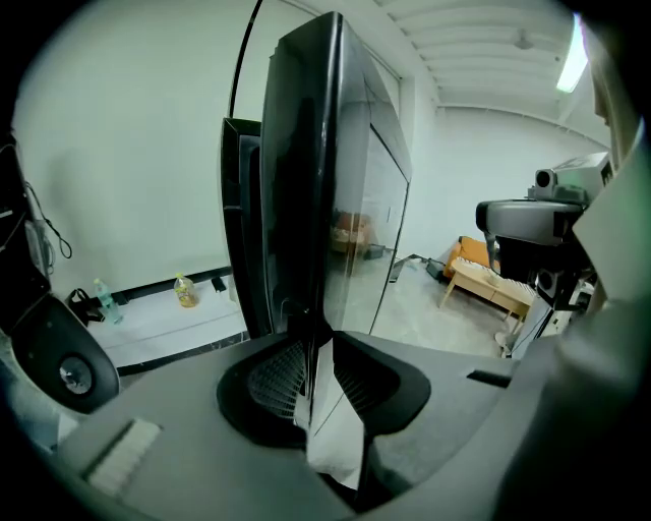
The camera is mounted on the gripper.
depth at the small yellow bottle seen at 185,291 (feet) = 2.0
depth at point 463,223 (feet) = 6.2
depth at point 436,312 (feet) = 4.3
depth at point 436,309 (feet) = 4.5
depth at point 381,316 (feet) = 4.2
depth at point 327,134 (feet) = 0.2
